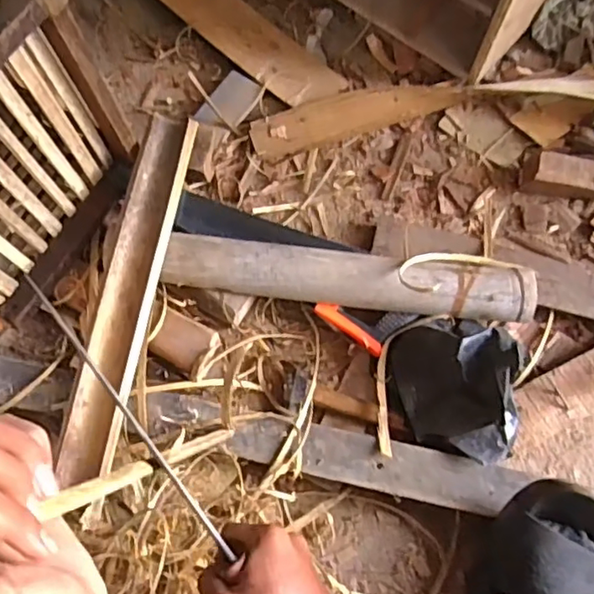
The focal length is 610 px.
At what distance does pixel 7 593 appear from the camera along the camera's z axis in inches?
8.25

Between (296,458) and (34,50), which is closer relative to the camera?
(34,50)

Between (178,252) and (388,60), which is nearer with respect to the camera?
(178,252)

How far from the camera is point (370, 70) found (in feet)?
3.006

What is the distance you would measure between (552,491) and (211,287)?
0.434m

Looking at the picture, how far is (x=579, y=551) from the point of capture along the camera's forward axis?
62.9 centimetres

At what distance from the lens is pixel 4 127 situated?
1.914 ft

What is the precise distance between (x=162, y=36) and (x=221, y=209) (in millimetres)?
330

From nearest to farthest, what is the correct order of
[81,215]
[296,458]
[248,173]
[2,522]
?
[2,522]
[296,458]
[81,215]
[248,173]

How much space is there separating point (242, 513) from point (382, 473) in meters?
0.163

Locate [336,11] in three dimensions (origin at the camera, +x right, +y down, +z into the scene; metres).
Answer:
(0.060, -0.438, 0.931)

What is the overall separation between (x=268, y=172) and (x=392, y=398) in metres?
0.355

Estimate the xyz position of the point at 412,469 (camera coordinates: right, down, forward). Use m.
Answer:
(0.127, 0.191, 0.679)

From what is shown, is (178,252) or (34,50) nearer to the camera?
(34,50)

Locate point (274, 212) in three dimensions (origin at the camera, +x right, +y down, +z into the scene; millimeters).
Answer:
(-31, -116, 833)

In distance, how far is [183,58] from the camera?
90.9 cm

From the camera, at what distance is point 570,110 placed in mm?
866

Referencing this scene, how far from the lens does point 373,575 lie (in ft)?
2.286

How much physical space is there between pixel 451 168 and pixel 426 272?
0.216 meters

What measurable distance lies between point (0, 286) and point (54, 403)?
0.152 m

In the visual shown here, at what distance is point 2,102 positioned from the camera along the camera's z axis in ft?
1.869

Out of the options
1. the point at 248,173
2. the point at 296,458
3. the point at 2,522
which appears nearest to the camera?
the point at 2,522

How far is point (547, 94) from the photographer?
2.852ft
